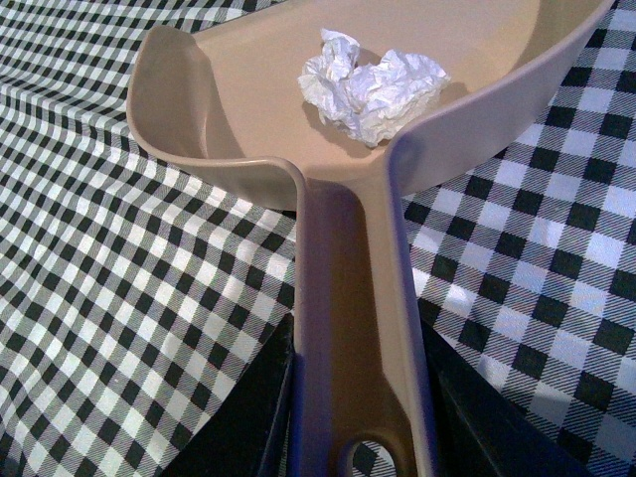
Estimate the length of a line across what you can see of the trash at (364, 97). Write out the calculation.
True size ≈ 3.9 cm
Opposite edges: (346, 133), (387, 52)
Size in the image = √((387 − 346)² + (133 − 52)²) = 91 px
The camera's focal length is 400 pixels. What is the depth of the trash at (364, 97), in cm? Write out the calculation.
Distance = focal length × true size / size in the image = 400 × 3.9 / 91 = 17.1 cm
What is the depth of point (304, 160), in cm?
19.3
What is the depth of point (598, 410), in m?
0.13
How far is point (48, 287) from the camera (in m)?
0.25
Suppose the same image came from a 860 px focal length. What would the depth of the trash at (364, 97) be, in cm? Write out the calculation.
Distance = focal length × true size / size in the image = 860 × 3.9 / 91 = 36.9 cm
